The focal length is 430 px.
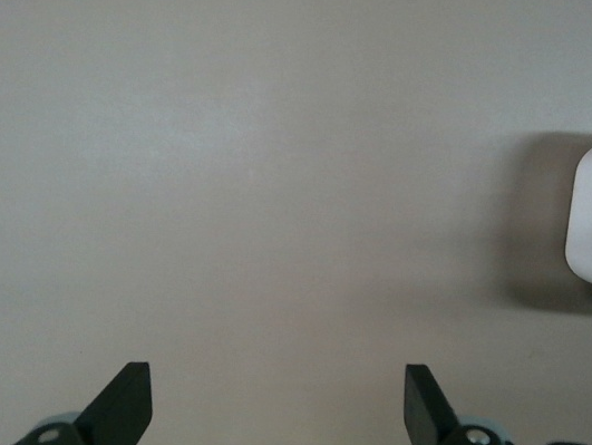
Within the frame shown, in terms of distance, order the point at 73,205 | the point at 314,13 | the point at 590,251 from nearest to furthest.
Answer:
the point at 590,251
the point at 314,13
the point at 73,205

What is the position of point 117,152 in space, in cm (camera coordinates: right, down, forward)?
(-26.0, -10.3, 63.5)

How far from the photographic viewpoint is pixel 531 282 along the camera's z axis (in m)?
0.625

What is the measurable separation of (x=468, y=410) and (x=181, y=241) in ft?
1.661

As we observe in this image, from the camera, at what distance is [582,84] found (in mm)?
593

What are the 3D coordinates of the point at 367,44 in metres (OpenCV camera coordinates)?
(0.100, -0.250, 0.602)

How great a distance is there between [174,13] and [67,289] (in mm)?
437

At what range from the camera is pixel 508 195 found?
0.614m

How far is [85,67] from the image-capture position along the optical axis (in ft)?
2.048

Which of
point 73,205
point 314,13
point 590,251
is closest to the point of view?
point 590,251

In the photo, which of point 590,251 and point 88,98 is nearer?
point 590,251

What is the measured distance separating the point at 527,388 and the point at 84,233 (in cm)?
70.9

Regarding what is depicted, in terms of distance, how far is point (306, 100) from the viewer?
24.18 inches

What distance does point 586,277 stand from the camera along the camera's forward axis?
1.813 ft

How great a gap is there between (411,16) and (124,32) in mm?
406

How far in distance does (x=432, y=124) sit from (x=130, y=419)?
569 millimetres

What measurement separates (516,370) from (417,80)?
45.4 centimetres

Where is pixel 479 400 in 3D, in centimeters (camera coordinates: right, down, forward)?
(28.1, 27.2, 64.8)

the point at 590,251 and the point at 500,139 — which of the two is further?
the point at 500,139

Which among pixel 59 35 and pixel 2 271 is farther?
pixel 2 271

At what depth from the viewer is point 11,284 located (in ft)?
2.179

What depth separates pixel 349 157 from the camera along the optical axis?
620 millimetres

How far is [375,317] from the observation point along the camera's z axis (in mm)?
642
